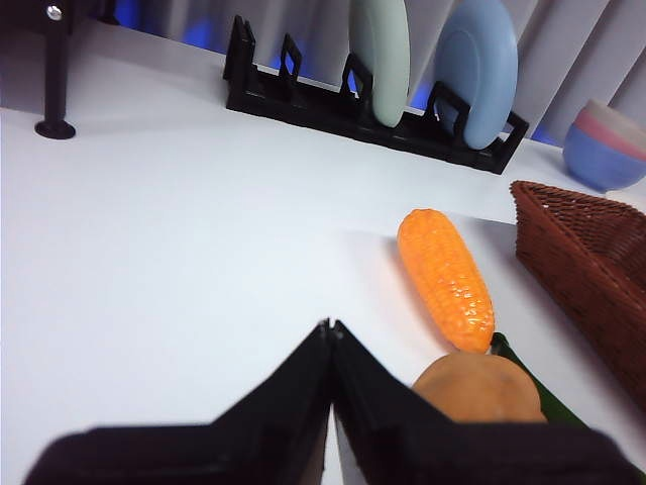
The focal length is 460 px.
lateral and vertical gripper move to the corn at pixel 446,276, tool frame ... Right 80 millimeters / down 60 millimeters
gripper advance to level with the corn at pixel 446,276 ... 173 millimeters
